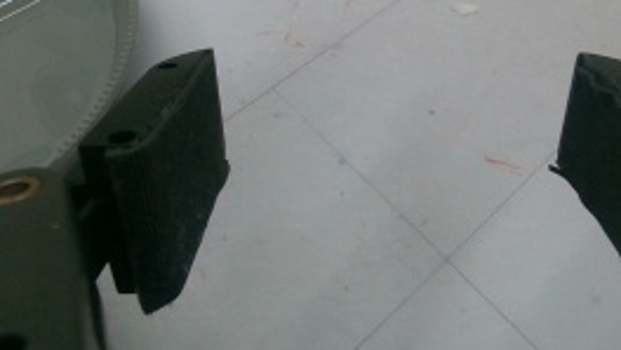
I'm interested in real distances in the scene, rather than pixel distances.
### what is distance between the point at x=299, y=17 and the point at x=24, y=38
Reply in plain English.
Close to 11.5 cm.

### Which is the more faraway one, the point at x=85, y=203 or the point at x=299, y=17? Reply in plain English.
I think the point at x=299, y=17.

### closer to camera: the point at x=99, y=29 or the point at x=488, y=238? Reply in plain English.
the point at x=488, y=238

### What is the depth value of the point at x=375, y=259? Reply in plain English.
16.9 cm.

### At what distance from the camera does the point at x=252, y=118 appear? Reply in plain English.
Somewhere near 19.7 cm.

